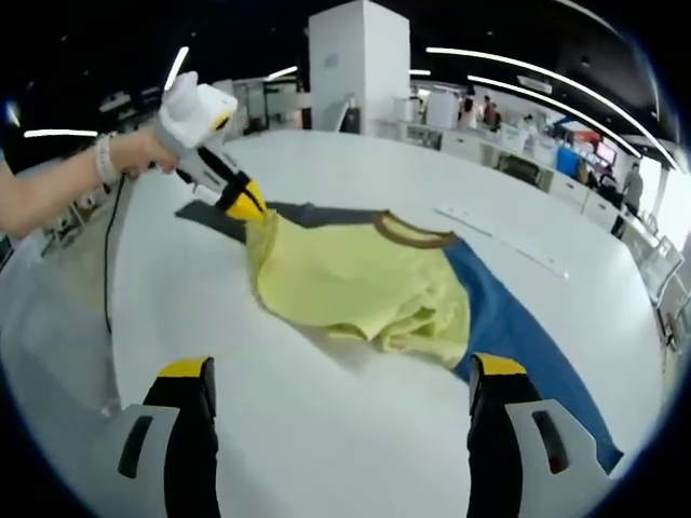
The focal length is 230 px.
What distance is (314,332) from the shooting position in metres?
0.211

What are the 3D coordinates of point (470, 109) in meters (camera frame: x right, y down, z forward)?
(2.391, -2.798, 3.083)

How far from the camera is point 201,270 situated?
0.934ft

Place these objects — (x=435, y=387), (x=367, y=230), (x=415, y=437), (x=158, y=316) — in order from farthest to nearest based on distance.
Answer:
(x=367, y=230), (x=158, y=316), (x=435, y=387), (x=415, y=437)

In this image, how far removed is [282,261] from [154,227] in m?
0.385

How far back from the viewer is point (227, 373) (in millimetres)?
172

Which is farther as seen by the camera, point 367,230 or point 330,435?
point 367,230

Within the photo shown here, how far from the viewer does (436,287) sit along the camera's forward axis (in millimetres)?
251

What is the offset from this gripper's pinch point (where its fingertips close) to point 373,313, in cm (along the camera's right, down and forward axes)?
(1.5, -1.0, 6.1)

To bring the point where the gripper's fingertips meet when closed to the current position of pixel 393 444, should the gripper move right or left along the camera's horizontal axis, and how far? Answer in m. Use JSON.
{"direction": "right", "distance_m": 0.028}

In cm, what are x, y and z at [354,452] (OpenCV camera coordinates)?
(1.0, 14.1, 12.3)

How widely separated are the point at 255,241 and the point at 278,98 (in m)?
7.820

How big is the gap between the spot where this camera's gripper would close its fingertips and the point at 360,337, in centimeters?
5.6

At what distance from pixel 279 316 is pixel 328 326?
5.9 cm

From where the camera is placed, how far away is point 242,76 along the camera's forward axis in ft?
15.157

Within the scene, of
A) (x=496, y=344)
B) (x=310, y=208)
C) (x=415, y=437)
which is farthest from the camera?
(x=310, y=208)

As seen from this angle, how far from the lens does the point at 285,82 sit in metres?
5.565

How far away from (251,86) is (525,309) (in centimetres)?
788.1

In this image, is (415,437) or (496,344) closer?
(415,437)

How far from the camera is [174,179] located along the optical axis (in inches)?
28.81

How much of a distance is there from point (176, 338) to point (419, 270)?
11.88 inches

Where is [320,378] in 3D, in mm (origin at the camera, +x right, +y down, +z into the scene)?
(-18, 100, 175)

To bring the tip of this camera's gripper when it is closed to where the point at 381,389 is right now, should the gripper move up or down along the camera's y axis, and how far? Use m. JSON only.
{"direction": "down", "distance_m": 0.051}

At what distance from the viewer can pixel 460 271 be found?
0.270 metres

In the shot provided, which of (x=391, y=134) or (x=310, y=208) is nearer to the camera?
(x=310, y=208)

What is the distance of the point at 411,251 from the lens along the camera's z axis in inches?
12.10

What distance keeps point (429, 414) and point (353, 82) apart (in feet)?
10.211
